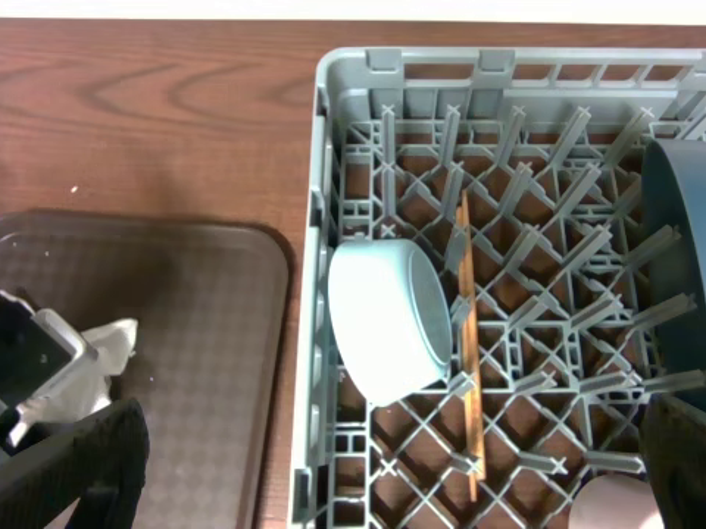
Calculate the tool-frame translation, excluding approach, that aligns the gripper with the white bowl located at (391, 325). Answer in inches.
left 0.2, then down 3.4
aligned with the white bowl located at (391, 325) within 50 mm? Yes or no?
No.
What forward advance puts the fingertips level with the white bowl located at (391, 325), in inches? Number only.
7.0
